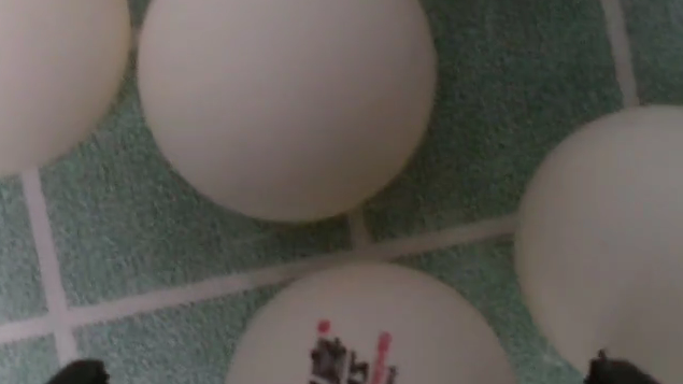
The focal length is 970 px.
[request] Camera-wise, pixel (489, 6) or pixel (65, 6), which is closer?
1. pixel (65, 6) 2. pixel (489, 6)
[reply] 1.
[request] Less than 10 inches between the lens and pixel (252, 71)?
1. Yes 2. No
[reply] 1.
[request] What's the z-distance of pixel (432, 187) from the camera?
1. 6.1 inches 2. 3.2 inches
[reply] 1.
[request] i need the depth for pixel (224, 193)
1. 5.1 inches 2. 3.2 inches 3. 8.2 inches
[reply] 1.
[request] How far is pixel (282, 134) from where the picture was taken?
1. 11.2 inches 2. 4.9 inches 3. 3.3 inches 4. 7.5 inches
[reply] 2.
[request] So how far away from us is pixel (42, 39) in this picture?
1. 4.9 inches 2. 8.5 inches
[reply] 1.
[request] how far away is pixel (432, 187) from pixel (252, 71)
1. 0.8 inches 2. 1.1 inches 3. 1.7 inches 4. 2.6 inches
[reply] 3.
